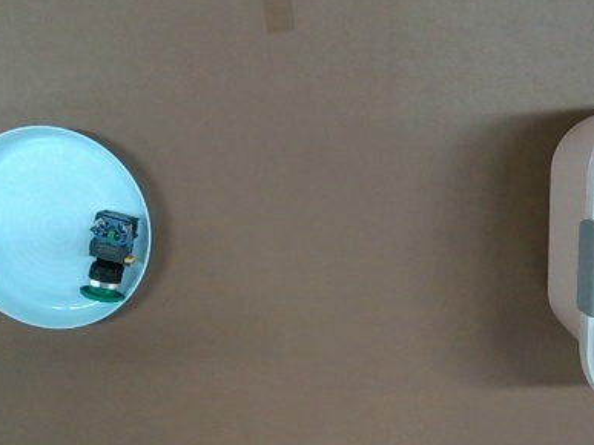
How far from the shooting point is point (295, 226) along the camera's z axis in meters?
0.544

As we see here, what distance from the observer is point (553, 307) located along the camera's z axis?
1.751 ft

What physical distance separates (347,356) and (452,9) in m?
0.319

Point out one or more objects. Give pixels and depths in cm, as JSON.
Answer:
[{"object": "switch", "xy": [108, 250], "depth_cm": 51.5}, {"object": "plate", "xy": [13, 209], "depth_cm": 54.6}]

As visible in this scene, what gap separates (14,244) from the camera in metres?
0.551

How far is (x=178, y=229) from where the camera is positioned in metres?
0.546

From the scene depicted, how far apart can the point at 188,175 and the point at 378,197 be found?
0.564 ft

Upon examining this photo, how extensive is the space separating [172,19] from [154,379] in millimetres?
333

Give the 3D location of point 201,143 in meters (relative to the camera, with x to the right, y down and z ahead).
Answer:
(-0.085, -0.070, 0.533)

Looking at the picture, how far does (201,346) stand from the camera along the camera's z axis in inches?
22.17

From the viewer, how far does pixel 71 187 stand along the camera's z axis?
541 mm

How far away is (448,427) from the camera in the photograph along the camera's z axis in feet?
1.877

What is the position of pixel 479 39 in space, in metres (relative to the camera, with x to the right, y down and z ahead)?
(0.153, -0.153, 0.517)

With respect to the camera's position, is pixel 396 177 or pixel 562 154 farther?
pixel 396 177

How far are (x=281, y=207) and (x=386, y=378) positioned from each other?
192mm

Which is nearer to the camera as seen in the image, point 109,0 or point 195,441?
point 109,0

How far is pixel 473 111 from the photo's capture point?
0.526 m
